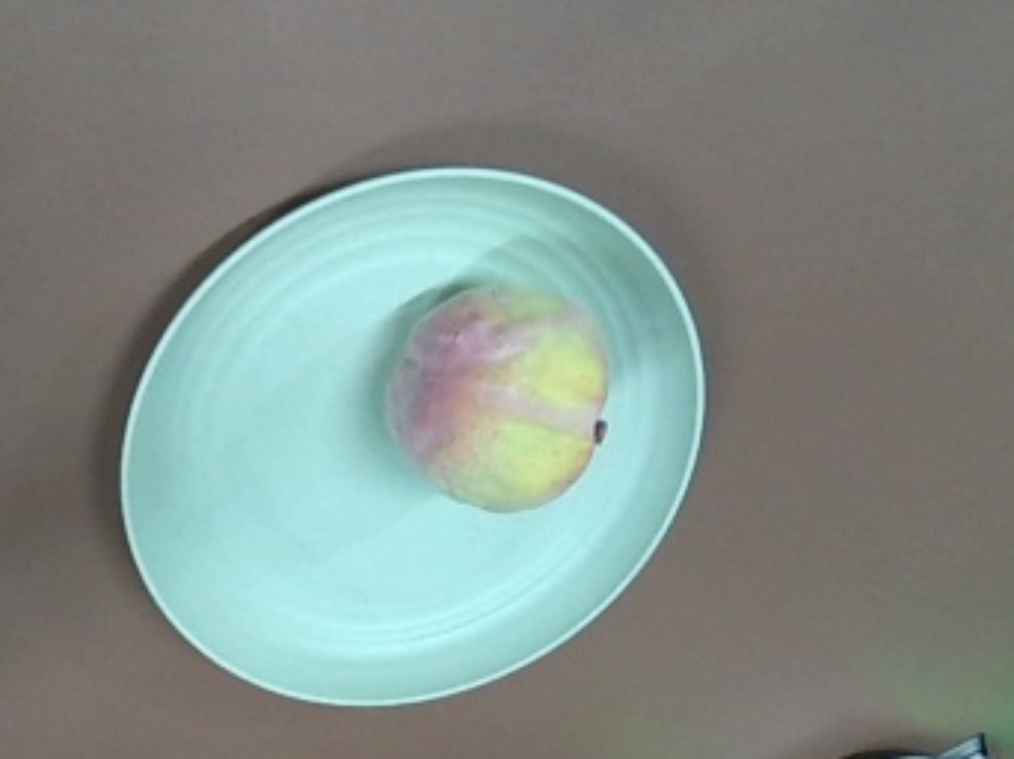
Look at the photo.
The estimated width of the fruit at [499, 383] is 7.1 centimetres.
When the pale green plate and the fruit at [499, 383] are compared by distance to the camera, the closer is the fruit.
The width across the pale green plate works out to 22.2 centimetres.
